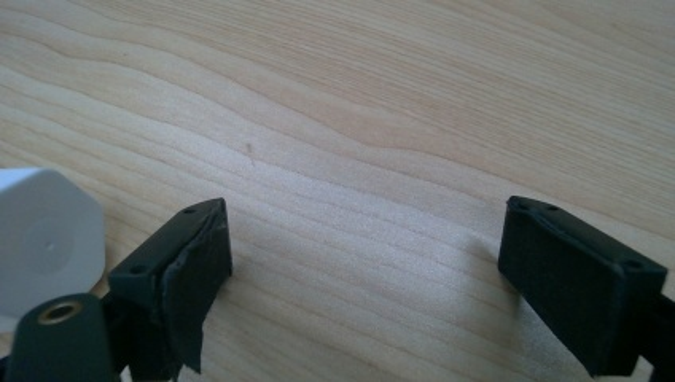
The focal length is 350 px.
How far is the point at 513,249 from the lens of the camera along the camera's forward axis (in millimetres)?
83

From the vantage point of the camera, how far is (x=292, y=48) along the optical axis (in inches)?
5.83

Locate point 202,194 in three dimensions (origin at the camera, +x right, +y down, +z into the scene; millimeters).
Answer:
(-44, 1, 114)

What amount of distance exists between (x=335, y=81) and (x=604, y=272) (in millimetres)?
109

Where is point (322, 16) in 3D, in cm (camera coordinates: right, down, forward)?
(-0.7, -8.0, 15.9)

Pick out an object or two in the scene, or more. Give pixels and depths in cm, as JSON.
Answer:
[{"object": "white cap", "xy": [43, 239], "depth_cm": 8.0}]

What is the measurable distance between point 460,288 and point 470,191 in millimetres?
33

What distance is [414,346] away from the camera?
0.093 meters

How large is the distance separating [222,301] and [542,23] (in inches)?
6.97

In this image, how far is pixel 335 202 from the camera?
0.371 ft

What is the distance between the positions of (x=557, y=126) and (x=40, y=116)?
195 mm

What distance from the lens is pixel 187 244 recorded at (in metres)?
0.068

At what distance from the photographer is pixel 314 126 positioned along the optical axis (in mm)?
128

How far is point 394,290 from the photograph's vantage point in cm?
10.0

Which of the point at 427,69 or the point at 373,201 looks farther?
the point at 427,69

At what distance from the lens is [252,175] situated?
118 mm

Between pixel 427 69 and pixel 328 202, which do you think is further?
pixel 427 69

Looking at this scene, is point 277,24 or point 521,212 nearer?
point 521,212
